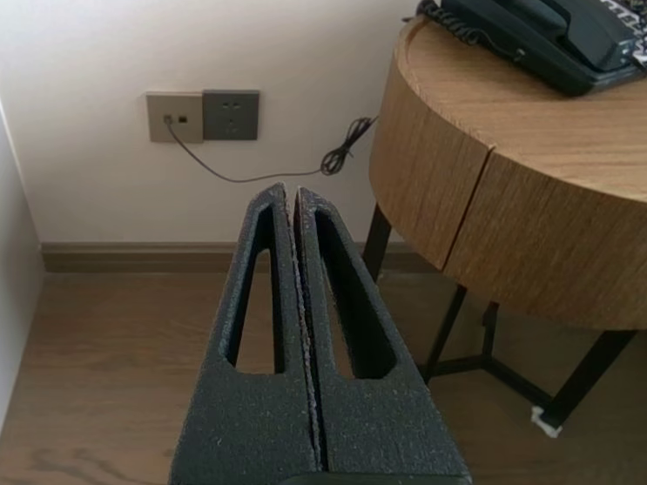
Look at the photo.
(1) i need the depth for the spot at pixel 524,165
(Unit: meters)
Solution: Around 0.492 m.
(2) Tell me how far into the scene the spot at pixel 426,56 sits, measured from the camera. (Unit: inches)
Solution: It's roughly 24.3 in from the lens.
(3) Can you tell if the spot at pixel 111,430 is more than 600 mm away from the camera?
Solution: yes
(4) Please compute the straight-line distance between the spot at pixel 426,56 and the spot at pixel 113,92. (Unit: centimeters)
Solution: The distance is about 49.5 cm.
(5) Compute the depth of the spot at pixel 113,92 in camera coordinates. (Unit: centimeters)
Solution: 84.6 cm, roughly.
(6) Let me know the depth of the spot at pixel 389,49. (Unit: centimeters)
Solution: Its depth is about 86.1 cm.
